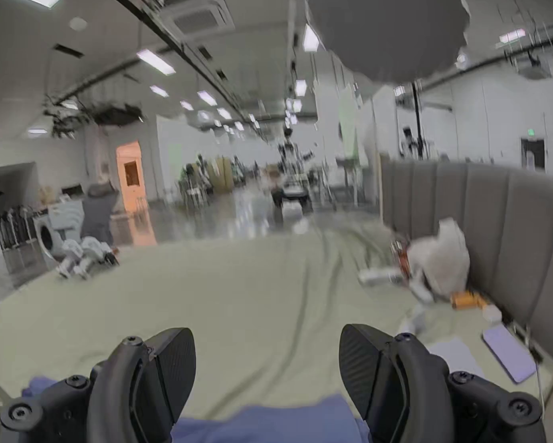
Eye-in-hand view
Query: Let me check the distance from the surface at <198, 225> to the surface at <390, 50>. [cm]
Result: Around 375.8 cm, point to point.
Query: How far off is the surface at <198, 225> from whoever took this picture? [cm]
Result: The camera is 390.4 cm from the surface at <198, 225>.
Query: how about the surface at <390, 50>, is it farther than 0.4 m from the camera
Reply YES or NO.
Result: YES
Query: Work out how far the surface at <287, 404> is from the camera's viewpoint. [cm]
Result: About 29.9 cm from the camera.
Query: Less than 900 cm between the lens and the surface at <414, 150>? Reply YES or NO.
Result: YES
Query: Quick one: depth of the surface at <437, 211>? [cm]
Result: Close to 67.5 cm.
